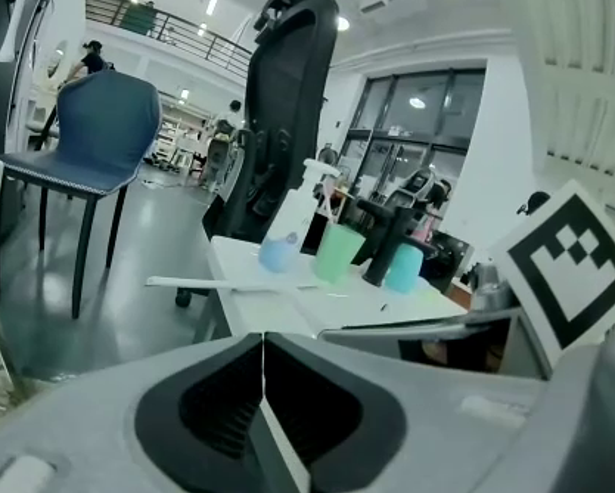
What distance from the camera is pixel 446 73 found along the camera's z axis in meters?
3.723

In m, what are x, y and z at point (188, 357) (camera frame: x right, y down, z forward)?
(-0.044, 0.045, 0.075)

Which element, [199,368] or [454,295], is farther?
[454,295]

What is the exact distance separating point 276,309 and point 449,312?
50.0 centimetres

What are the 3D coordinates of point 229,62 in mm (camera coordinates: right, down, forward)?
(-1677, -4314, 3985)

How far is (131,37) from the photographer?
8.064ft

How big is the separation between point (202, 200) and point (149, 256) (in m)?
1.732

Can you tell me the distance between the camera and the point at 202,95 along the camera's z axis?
4.070 metres

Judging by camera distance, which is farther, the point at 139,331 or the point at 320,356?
the point at 139,331

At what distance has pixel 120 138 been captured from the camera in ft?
1.917

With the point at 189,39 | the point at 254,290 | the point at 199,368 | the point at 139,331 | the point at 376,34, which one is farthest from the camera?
the point at 376,34

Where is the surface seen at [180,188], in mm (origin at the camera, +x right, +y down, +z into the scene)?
(-1691, -776, 2609)

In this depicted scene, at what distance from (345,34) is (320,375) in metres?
6.688

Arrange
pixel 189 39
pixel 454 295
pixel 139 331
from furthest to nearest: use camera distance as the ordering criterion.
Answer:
pixel 189 39
pixel 454 295
pixel 139 331

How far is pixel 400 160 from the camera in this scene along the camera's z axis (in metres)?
4.598

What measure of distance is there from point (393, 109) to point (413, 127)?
811 mm

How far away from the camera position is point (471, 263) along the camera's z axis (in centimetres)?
278.5

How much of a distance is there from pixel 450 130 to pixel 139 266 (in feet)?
16.966

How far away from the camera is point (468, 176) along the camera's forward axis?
10.647ft

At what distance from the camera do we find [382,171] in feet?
15.921

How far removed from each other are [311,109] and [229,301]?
0.392 m

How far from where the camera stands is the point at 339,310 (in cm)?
31.2
